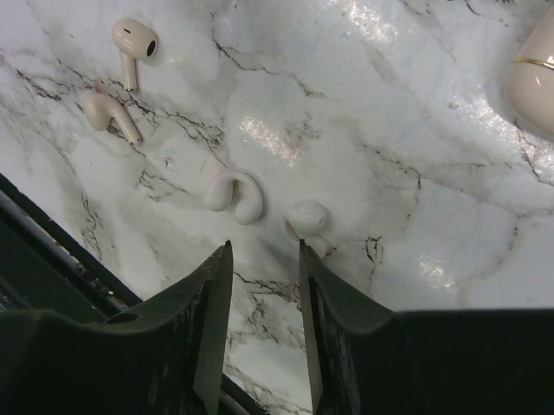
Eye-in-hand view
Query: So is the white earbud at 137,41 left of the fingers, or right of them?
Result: For the white earbud at 137,41, it's left.
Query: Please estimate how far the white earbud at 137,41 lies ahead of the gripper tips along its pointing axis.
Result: Approx. 7.2 cm.
